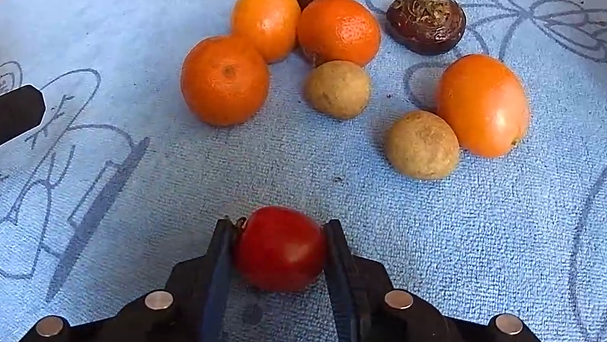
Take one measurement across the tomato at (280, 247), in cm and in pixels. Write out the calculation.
Actual size ~ 2.7 cm
Endpoints: (272, 292), (289, 207)
Apparent size = sqrt((289 - 272)**2 + (292 - 207)**2) = 87 px
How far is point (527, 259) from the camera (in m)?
0.104
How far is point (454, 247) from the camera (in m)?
0.115
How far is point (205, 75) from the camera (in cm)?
14.5
